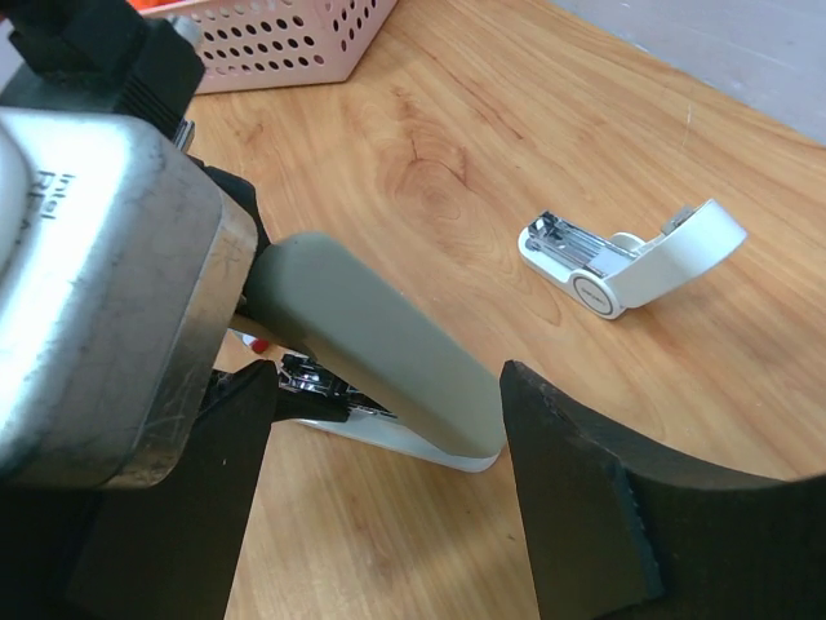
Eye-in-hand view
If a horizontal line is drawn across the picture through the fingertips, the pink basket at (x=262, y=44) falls above it.
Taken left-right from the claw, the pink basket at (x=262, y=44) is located 0.11 m to the left.
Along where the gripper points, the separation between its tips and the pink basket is 0.32 m.
